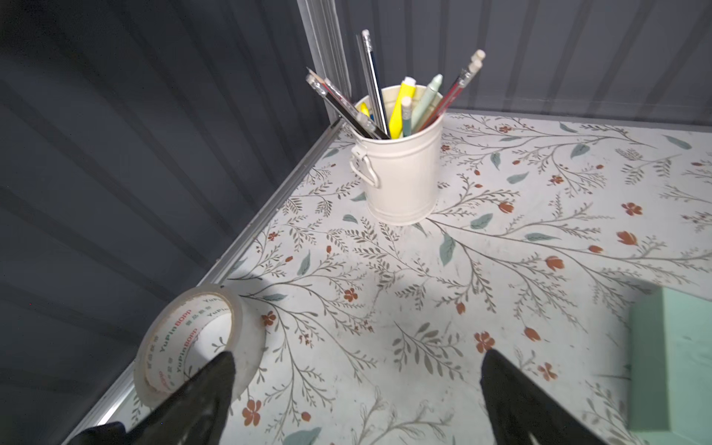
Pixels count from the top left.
the cream pen pot seen at <401, 170> z-depth = 9.4 inches
the yellow highlighter seen at <401, 104> z-depth = 9.7 inches
the spot at pixel <602, 138> z-depth = 12.7 inches
the spot at pixel <559, 161> z-depth = 12.3 inches
the spot at pixel <156, 97> z-depth = 11.0 inches
the spot at pixel <81, 30> z-depth = 8.7 inches
Distance (the cream pen pot seen at <401, 170>, the yellow highlighter seen at <401, 104>) = 2.5 inches
